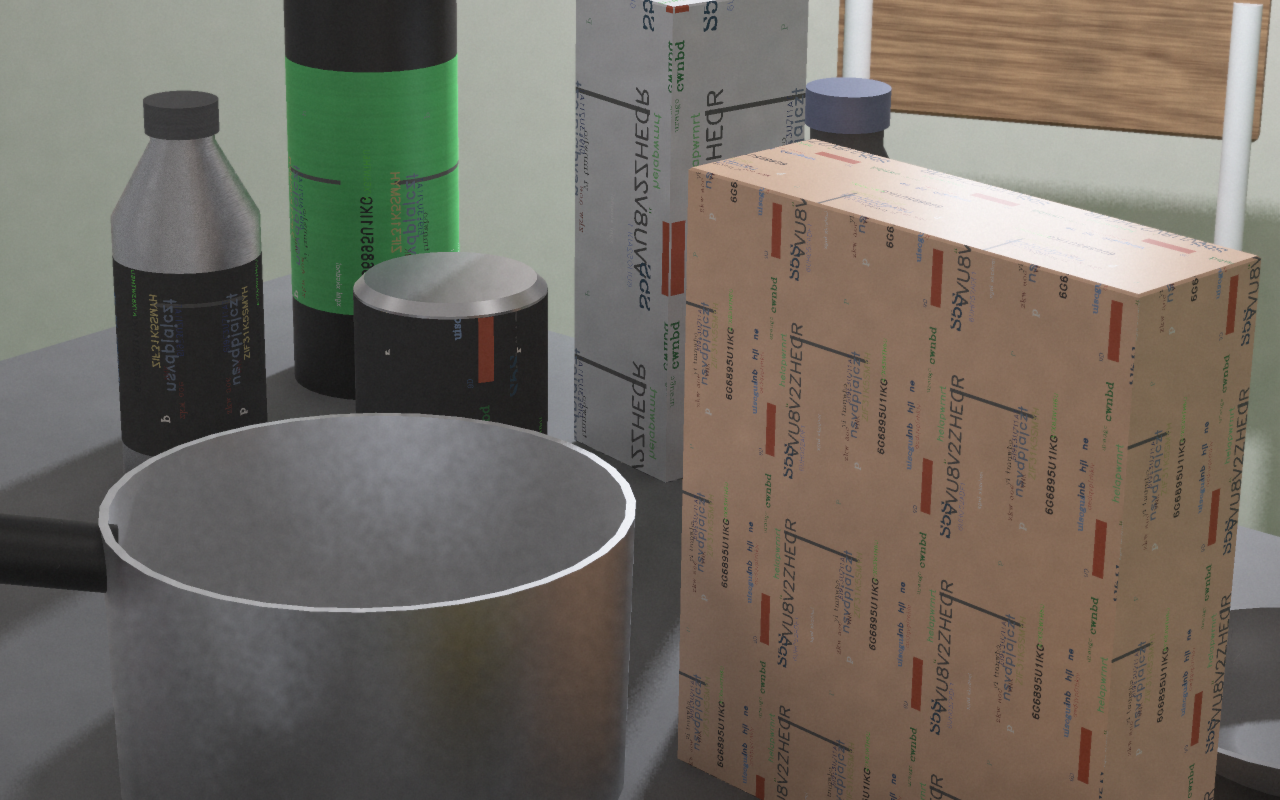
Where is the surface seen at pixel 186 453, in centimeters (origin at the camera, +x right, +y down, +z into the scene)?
(-15.2, 1.8, 96.0)

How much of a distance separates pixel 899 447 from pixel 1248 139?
6.615ft

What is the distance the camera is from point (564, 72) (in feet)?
11.579

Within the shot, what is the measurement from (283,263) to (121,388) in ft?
8.424

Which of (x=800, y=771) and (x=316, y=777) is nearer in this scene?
(x=316, y=777)

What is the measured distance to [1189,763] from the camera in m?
0.847

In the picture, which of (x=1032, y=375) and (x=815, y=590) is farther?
(x=815, y=590)

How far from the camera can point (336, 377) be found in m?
1.285

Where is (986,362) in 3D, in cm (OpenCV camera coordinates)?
(9.8, -1.1, 81.4)

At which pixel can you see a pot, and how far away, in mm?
(358, 673), 840 mm

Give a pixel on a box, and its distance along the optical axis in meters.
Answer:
[953, 487], 0.835 meters

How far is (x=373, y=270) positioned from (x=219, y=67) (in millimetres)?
2630

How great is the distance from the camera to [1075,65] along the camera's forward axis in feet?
9.226

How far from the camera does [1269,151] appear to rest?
3.306 meters

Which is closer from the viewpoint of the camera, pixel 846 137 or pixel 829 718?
pixel 829 718

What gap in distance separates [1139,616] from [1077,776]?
2.04 inches

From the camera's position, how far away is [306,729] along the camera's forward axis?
0.848m

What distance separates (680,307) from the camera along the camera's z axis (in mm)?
1171

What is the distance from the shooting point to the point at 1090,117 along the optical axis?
2.824 metres
